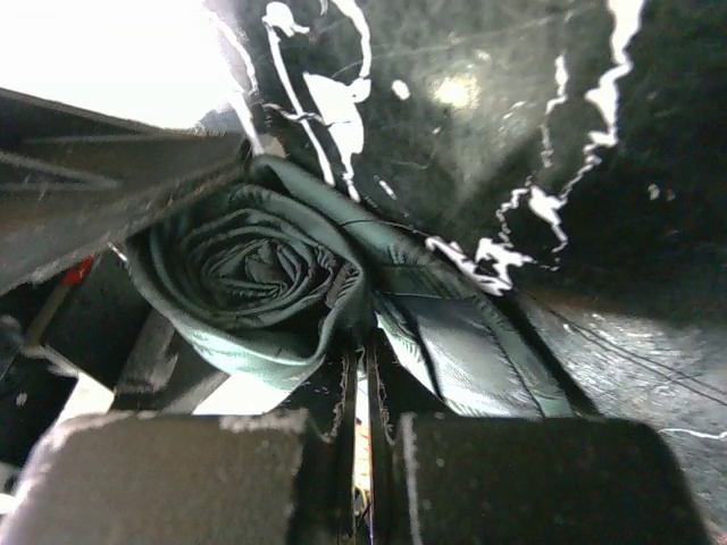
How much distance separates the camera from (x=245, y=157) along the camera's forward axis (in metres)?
0.13

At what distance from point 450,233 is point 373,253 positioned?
0.03 metres

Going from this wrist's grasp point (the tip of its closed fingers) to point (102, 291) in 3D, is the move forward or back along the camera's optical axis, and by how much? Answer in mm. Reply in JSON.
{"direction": "forward", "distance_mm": 30}

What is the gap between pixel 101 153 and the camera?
0.416 ft

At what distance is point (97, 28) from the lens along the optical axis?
176 millimetres

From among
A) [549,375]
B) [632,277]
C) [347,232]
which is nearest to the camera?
[632,277]

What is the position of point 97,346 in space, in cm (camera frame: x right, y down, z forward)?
(-10.9, 2.8, 17.7)

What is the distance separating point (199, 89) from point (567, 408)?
13.9 centimetres

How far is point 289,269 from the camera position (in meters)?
0.14

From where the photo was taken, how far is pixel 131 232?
119 millimetres

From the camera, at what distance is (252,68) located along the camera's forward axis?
4.00 inches

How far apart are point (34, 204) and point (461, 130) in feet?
0.37

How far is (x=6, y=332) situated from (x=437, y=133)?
0.15 m

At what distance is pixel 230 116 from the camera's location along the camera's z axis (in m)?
0.14

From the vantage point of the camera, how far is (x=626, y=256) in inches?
2.38

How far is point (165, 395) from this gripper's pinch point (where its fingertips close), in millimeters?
90

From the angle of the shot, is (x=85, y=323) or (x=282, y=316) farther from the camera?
(x=85, y=323)

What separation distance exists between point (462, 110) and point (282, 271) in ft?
0.30

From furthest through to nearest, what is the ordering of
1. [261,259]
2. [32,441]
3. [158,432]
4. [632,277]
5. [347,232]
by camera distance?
[32,441], [261,259], [347,232], [632,277], [158,432]

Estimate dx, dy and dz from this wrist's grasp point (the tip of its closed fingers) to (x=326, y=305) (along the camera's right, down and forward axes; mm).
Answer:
(-11, -11, -15)

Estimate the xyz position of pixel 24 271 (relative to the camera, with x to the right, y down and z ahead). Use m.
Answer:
(-0.087, -0.001, 0.111)

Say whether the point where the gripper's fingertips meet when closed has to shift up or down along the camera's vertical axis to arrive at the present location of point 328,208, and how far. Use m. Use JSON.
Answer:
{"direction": "up", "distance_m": 0.038}

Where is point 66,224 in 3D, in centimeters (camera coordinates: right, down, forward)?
(-7.5, -1.3, 11.0)

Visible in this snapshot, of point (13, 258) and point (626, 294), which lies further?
point (13, 258)

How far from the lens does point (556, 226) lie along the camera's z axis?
6.7 cm
